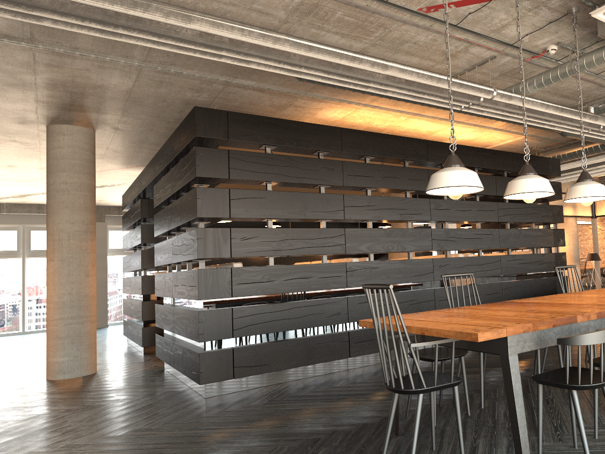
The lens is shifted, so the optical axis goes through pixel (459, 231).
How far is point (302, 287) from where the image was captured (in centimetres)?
518

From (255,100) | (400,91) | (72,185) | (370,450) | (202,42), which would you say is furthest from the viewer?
(72,185)

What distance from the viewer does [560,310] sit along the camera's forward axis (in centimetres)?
310

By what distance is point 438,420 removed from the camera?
353 cm

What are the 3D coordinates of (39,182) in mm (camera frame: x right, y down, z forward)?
(-7982, -944, 9358)

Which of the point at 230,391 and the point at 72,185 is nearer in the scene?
the point at 230,391

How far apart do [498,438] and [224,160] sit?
3.65m

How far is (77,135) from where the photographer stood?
242 inches

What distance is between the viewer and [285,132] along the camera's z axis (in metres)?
5.21

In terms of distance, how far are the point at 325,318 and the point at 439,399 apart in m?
1.84

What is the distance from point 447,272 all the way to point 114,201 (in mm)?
10155

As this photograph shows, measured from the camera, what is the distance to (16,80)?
471cm

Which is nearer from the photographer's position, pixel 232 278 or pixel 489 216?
pixel 232 278

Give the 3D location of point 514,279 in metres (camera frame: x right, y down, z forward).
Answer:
(0.83, 0.70, 7.31)

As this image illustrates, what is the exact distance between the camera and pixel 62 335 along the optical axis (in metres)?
5.91

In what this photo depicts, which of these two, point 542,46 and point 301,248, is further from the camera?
point 301,248

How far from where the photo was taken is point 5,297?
1170cm

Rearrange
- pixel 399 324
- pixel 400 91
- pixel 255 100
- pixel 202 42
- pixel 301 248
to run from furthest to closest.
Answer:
1. pixel 255 100
2. pixel 301 248
3. pixel 400 91
4. pixel 202 42
5. pixel 399 324

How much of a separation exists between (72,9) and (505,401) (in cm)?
387

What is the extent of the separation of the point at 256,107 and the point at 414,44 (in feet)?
8.17

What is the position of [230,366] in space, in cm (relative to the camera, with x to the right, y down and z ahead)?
(-216, 128, 468)

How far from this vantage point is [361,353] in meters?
5.56

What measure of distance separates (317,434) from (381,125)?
14.8 feet
